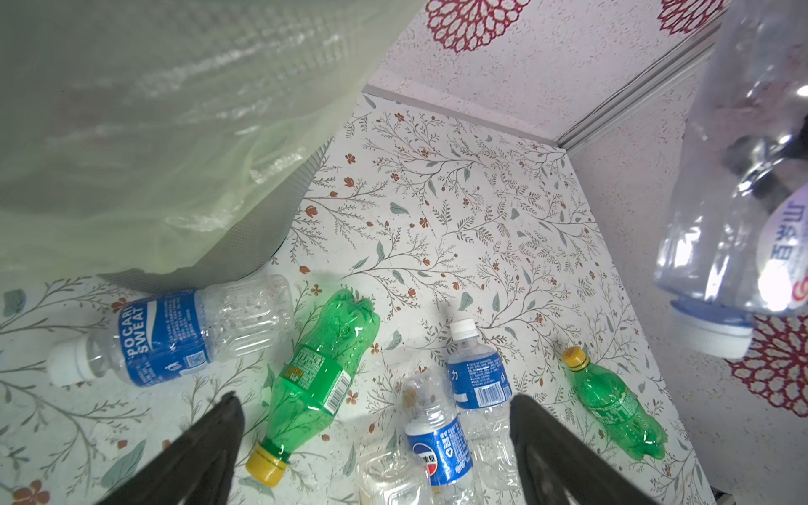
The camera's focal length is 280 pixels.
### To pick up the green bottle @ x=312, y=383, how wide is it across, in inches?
2.2 inches

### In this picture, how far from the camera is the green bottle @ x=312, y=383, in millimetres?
234 millimetres

